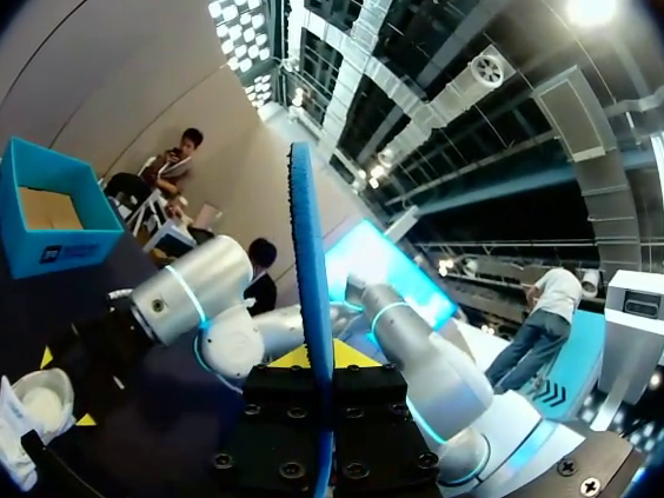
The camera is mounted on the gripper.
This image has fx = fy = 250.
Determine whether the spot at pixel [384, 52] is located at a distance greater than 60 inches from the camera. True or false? true
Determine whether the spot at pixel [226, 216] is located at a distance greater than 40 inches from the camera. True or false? true
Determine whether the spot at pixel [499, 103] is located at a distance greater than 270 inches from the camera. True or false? false
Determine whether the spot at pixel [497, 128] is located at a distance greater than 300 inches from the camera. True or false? false
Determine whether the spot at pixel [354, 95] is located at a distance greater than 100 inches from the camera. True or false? true
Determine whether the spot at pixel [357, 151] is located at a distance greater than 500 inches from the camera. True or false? false
